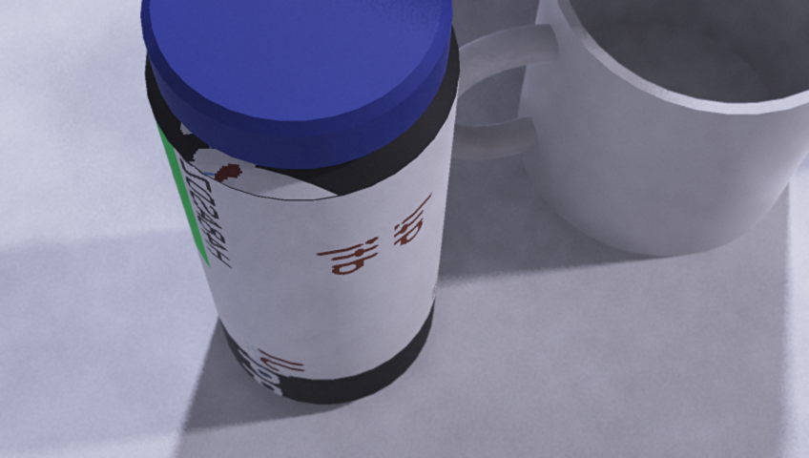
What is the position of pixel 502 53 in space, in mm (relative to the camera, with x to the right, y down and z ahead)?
(25, -44, 296)

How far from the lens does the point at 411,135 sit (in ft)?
0.709

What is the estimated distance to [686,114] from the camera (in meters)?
0.281

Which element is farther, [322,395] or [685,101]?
[322,395]

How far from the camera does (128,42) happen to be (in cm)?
38.0

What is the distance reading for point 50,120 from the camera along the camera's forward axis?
14.40 inches

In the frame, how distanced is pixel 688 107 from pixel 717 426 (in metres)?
0.099

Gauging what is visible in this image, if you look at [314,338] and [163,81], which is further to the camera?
[314,338]

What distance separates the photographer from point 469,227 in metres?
0.352

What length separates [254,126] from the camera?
0.197 meters

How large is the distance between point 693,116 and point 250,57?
124 mm

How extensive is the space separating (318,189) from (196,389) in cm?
13.4

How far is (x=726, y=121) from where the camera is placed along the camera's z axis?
11.05 inches

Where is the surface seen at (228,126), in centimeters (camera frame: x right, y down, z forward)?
(-3.0, -1.7, 19.9)

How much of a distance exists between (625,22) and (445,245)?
0.099 m

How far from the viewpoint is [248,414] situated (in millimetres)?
325

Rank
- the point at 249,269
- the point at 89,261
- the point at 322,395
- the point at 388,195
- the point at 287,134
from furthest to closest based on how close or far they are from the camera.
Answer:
the point at 89,261
the point at 322,395
the point at 249,269
the point at 388,195
the point at 287,134

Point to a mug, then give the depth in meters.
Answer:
(646, 135), 0.294 meters
